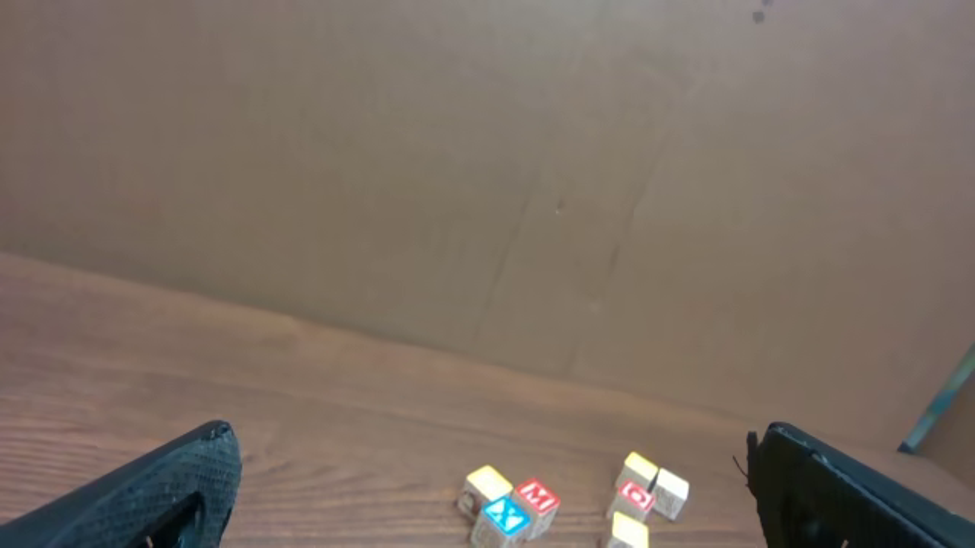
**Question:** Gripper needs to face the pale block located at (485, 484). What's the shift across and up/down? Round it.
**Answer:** It needs 0 in left and 10 in down.

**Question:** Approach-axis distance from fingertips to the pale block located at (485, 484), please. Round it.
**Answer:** 8 in in the pointing direction.

